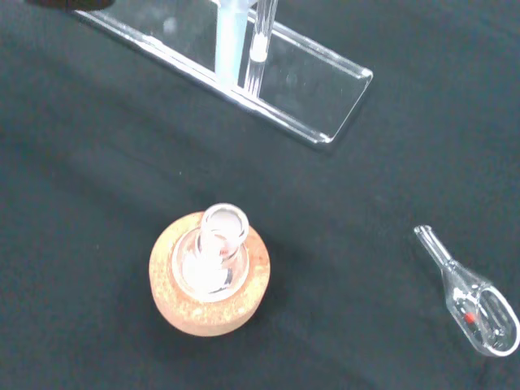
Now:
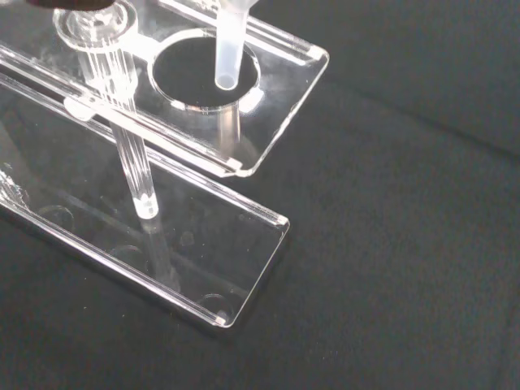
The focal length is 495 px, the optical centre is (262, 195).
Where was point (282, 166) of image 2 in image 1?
[363, 36]
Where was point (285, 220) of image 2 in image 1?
[369, 73]
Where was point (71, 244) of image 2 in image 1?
[197, 75]
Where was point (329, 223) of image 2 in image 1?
[404, 81]
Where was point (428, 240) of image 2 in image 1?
[484, 99]
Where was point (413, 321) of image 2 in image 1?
[473, 153]
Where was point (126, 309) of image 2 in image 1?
[245, 124]
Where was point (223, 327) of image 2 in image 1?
[323, 144]
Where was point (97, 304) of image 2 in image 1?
[222, 118]
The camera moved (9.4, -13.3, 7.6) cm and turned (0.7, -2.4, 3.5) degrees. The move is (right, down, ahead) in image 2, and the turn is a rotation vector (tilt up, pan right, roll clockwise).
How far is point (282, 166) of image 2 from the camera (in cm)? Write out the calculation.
Same point in image 1: (363, 36)
Lens distortion: small
Without the rotation = (363, 36) rotated by (-0.7, 2.4, -3.5) degrees = (375, 35)
Shift in y = 35 - 166 = -131 px
Pixels from centre = 35 - 195 = -160 px
Depth = (focal length · move down - pixels from centre · move ahead) / shift = (495 · (-13.3) - (-160) · 7.6) / (-131) = (-6583.5 - (-1216)) / (-131) = -5367.5 / (-131) = 41.0 cm
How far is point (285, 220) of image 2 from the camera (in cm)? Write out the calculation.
Same point in image 1: (369, 73)
Lens distortion: small
Without the rotation = (369, 73) rotated by (-0.7, 2.4, -3.5) degrees = (383, 71)
Shift in y = 71 - 220 = -149 px
Pixels from centre = 71 - 195 = -124 px
Depth = (focal length · move down - pixels from centre · move ahead) / shift = (495 · (-13.3) - (-124) · 7.6) / (-149) = (-6583.5 - (-942.4)) / (-149) = -5641.1 / (-149) = 37.9 cm
